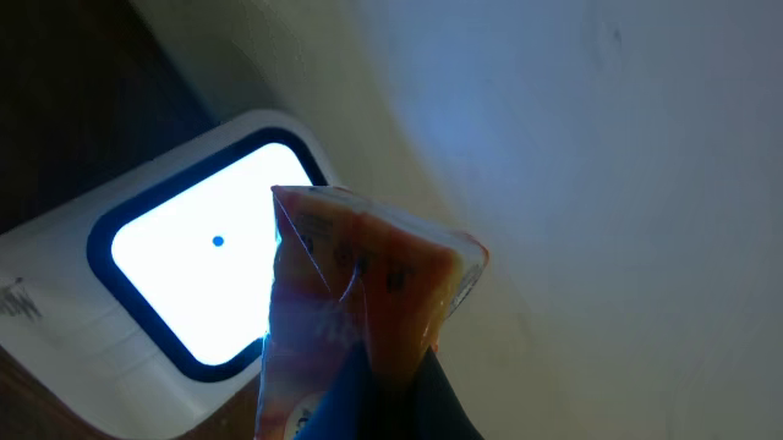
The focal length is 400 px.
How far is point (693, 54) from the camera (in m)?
0.125
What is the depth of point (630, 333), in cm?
20.0
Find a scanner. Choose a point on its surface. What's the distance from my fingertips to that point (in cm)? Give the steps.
Where the fingertips would meet: at (387, 364), depth ≈ 9.5 cm
Scanner: at (74, 336), depth ≈ 12.8 cm
Forward = object depth - fingertip depth = 12.8 - 9.5 = 3.3 cm
Right of the fingertips ≈ -10.2 cm
Down from the fingertips ≈ 0.4 cm
Distance = sqrt(forward^2 + right^2 + down^2) = sqrt(3.3^2 + (-10.2)^2 + 0.4^2) = 10.7 cm
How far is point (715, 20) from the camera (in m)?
0.118
